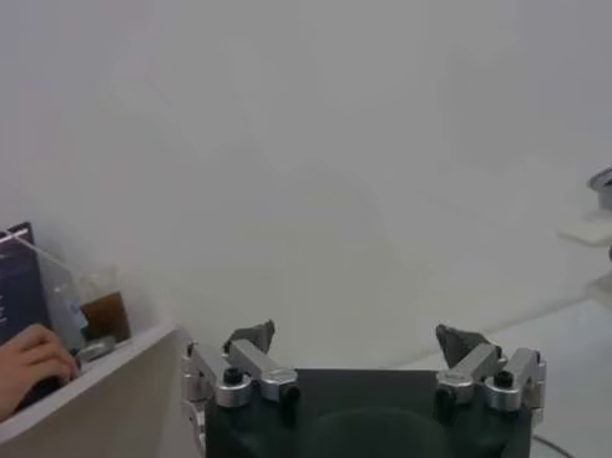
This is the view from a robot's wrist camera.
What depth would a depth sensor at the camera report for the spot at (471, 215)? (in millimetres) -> approx. 648 mm
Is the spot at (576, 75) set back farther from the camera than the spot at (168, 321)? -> no
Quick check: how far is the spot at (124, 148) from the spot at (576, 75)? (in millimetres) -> approx. 756 mm
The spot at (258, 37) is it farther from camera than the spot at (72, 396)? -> yes
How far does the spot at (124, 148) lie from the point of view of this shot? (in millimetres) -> approx. 745 mm
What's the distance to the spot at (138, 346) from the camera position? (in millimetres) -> approx. 643 mm
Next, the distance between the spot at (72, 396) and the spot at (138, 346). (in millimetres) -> approx. 158 mm
